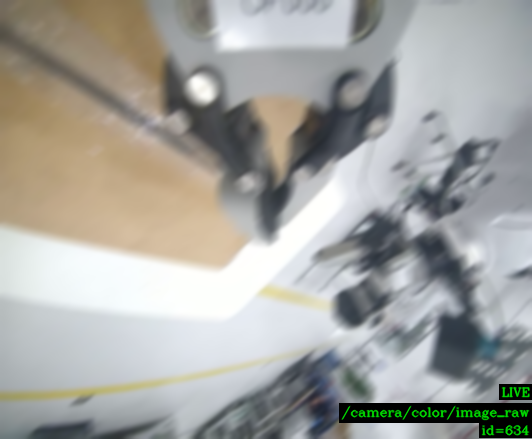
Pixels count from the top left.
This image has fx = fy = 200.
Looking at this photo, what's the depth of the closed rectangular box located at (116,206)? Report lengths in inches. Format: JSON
{"estimate_in": 6.2}

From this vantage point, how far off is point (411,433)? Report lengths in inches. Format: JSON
{"estimate_in": 194.4}

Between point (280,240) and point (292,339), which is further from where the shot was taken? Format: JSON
{"estimate": "point (292,339)"}

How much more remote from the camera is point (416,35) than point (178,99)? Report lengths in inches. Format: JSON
{"estimate_in": 41.7}

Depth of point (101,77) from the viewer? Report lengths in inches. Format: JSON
{"estimate_in": 4.2}

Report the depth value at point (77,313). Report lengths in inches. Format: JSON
{"estimate_in": 40.7}

